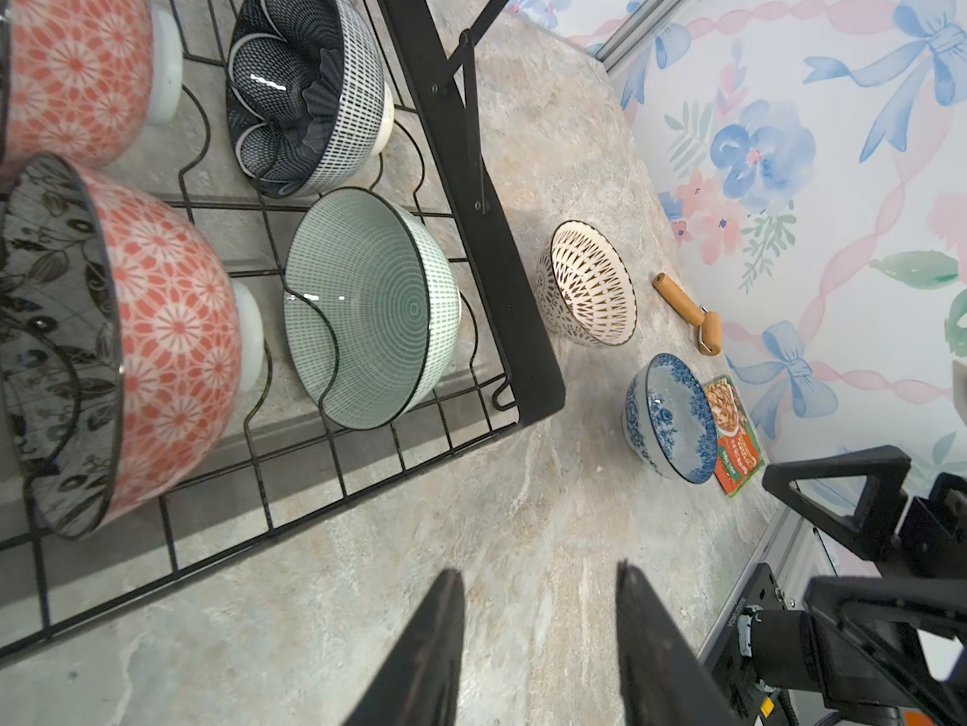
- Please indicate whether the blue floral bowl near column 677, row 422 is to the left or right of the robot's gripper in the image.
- right
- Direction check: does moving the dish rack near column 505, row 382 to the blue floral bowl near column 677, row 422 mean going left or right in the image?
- right
